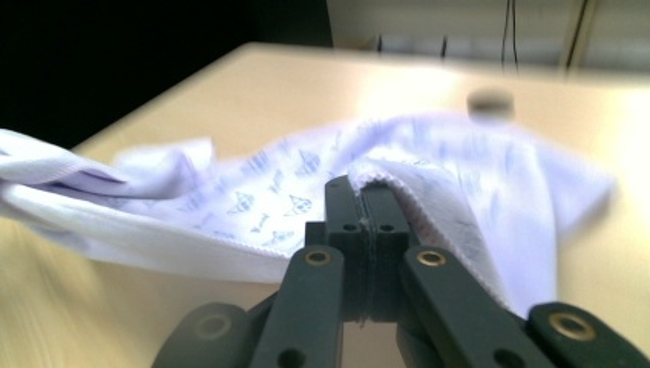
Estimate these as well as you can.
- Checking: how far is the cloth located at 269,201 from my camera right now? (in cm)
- 30.3cm
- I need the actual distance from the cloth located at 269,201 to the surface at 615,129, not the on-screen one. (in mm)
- 329mm
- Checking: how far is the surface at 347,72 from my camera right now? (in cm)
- 52.5cm
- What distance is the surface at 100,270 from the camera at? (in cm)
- 33.3cm
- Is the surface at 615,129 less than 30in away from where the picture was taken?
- yes
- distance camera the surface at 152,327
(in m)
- 0.272m
